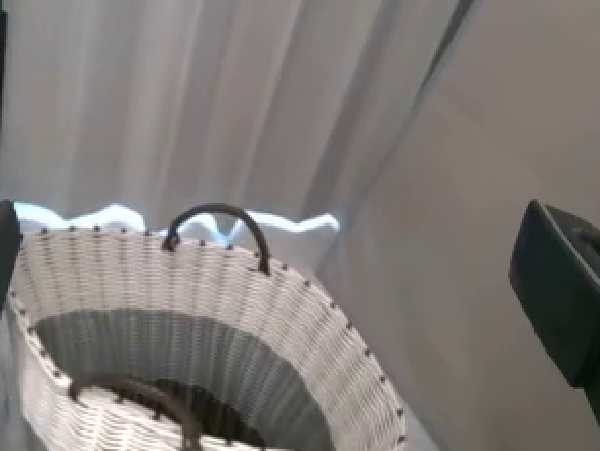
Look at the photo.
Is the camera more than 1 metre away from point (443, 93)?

yes

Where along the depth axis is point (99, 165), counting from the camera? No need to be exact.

151 centimetres

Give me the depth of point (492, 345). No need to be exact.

132 centimetres

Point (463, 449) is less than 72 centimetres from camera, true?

no

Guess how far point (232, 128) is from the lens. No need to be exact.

159 centimetres

